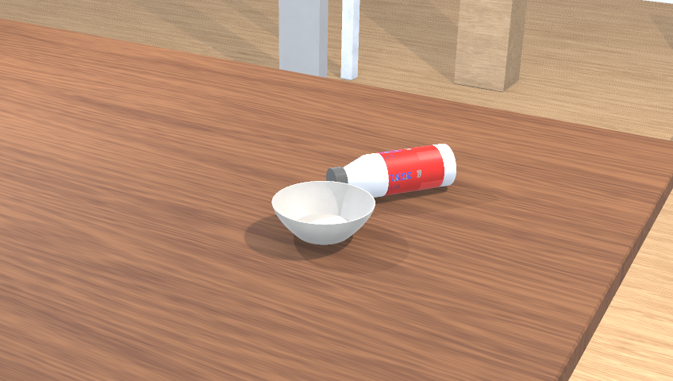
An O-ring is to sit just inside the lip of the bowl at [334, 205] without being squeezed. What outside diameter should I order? 4.0 in.
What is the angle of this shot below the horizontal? 24°.
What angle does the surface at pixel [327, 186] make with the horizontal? 68°.
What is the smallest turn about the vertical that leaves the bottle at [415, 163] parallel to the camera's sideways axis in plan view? 23°.
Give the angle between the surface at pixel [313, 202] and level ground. 52°.
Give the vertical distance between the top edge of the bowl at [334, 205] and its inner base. 1.1 in.
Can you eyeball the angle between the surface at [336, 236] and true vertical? 38°.
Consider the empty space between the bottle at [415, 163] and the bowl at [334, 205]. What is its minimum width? 0.4 in.
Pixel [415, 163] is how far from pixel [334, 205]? 4.2 in.
